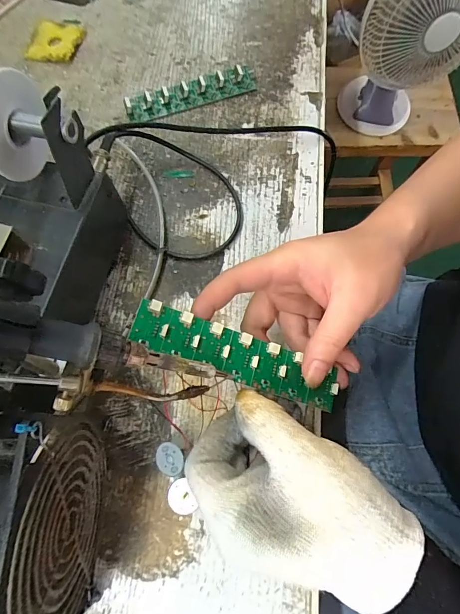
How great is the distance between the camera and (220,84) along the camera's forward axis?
373mm

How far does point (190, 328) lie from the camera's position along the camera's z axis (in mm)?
220

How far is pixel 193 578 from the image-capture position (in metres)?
0.247

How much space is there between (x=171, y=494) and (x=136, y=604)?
7.2 cm

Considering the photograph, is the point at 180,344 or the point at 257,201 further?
the point at 257,201

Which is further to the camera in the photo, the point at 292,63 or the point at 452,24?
the point at 452,24

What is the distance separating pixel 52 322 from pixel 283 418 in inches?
4.79

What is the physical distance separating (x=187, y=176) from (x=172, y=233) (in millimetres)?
63

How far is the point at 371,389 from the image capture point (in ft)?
1.230

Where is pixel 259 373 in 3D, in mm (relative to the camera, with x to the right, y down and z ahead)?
(18, 42, 228)

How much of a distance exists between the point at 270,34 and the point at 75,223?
0.328 meters

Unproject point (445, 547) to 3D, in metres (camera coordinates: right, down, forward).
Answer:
(0.181, 0.202, 0.304)

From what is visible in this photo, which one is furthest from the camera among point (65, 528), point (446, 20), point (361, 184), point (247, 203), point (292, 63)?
point (361, 184)

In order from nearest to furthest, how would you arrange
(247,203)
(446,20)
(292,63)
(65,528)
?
(65,528), (247,203), (292,63), (446,20)

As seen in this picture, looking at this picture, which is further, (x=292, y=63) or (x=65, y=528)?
(x=292, y=63)

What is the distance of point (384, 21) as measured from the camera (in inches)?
20.54

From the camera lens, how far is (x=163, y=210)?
34.1 centimetres

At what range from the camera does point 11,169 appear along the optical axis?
0.238 metres

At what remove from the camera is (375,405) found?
0.366 meters

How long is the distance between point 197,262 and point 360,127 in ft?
2.011

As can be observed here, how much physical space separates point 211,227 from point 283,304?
0.121 meters

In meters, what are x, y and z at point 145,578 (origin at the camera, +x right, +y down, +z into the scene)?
(-0.058, 0.186, 0.248)

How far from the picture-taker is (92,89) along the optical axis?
15.39 inches
